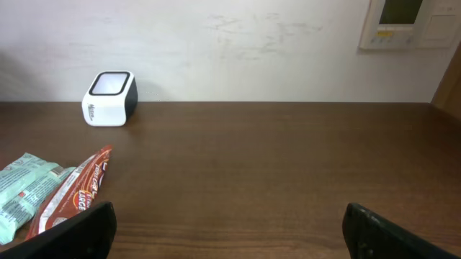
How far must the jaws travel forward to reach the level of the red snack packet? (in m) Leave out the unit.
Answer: 0.161
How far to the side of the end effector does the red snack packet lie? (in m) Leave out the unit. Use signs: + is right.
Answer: -0.204
